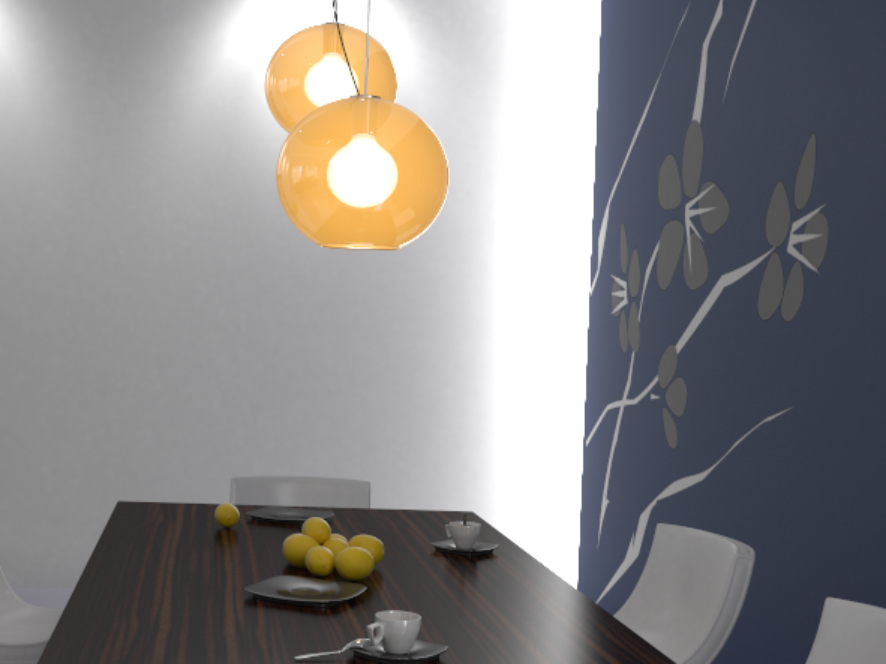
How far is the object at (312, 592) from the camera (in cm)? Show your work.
Edge pixels: (247, 586), (359, 595)
True size ~ 24.1 cm
Size in pixels = sqrt((359 - 247)**2 + (595 - 586)**2) = 112 px
Focal length ~ 1330 px
Distance = focal length * true size / size in pixels = 1330 * 24.1 / 112 = 286.2 cm
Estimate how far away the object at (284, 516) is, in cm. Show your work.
Edge pixels: (246, 516), (334, 516)
True size ~ 26.0 cm
Size in pixels = 334 - 246 = 88 px
Distance = focal length * true size / size in pixels = 1330 * 26.0 / 88 = 393.0 cm
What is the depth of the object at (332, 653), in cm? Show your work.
Edge pixels: (296, 661), (371, 640)
True size ~ 13.6 cm
Size in pixels = sqrt((371 - 296)**2 + (661 - 640)**2) = 78 px
Distance = focal length * true size / size in pixels = 1330 * 13.6 / 78 = 231.9 cm
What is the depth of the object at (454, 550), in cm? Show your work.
Edge pixels: (432, 546), (494, 549)
True size ~ 16.3 cm
Size in pixels = sqrt((494 - 432)**2 + (549 - 546)**2) = 62 px
Distance = focal length * true size / size in pixels = 1330 * 16.3 / 62 = 349.7 cm
